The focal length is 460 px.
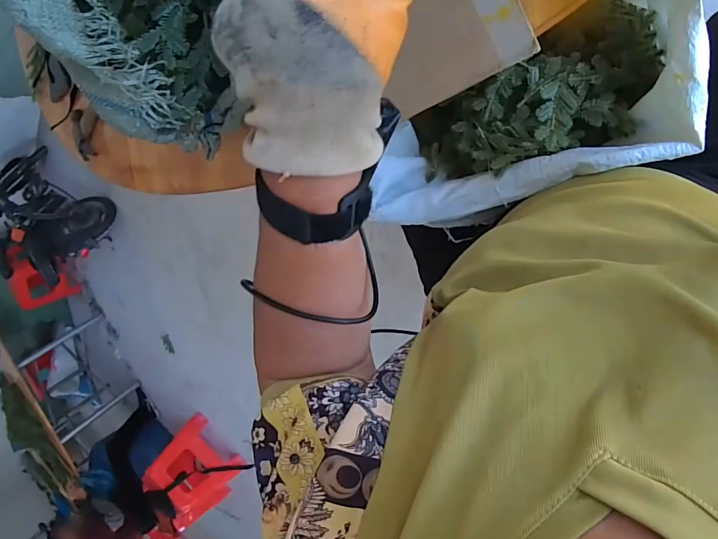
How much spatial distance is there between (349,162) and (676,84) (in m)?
0.321

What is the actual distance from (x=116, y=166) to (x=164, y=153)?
125 mm

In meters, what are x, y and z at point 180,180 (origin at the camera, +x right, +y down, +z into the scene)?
(-0.211, -0.097, 0.503)

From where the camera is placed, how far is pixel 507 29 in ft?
0.841

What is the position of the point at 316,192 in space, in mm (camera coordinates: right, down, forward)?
(-22, -39, 234)

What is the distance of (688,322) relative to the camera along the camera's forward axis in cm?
19.4

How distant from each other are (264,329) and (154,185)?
1.006 feet

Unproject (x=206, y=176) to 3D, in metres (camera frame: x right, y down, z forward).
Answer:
(-0.172, -0.097, 0.485)

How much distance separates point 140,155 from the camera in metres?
0.530

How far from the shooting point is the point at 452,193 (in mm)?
486

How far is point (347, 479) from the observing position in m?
0.246

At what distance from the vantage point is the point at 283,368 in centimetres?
34.0

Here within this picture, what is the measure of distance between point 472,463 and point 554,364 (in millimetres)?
69

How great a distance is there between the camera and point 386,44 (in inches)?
7.65

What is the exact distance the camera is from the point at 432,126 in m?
0.563

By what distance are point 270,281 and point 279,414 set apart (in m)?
0.090

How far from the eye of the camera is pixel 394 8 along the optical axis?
18.5cm
